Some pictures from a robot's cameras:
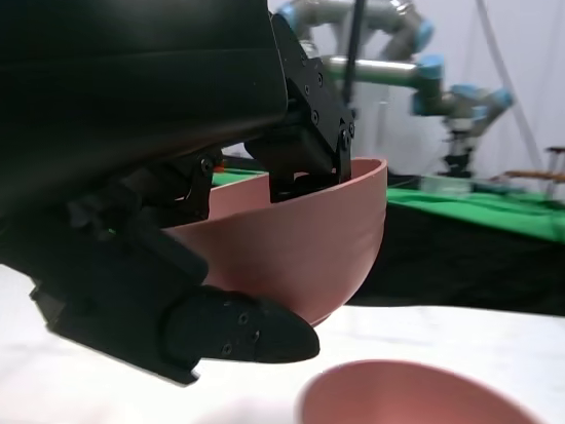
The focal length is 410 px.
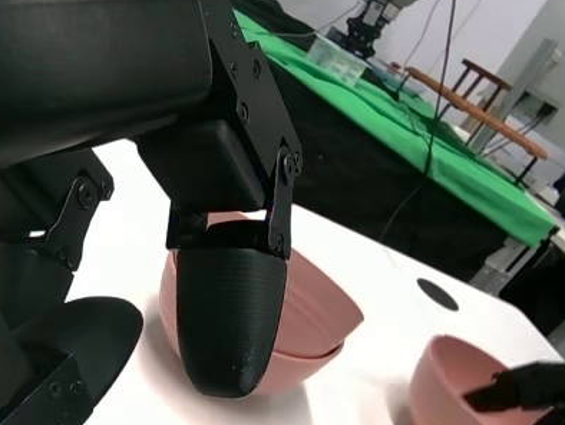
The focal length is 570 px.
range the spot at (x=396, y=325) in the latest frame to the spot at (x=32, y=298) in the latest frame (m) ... 0.47
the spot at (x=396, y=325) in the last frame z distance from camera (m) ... 0.55
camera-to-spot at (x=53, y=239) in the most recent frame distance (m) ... 0.13
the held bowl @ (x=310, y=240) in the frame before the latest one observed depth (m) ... 0.13
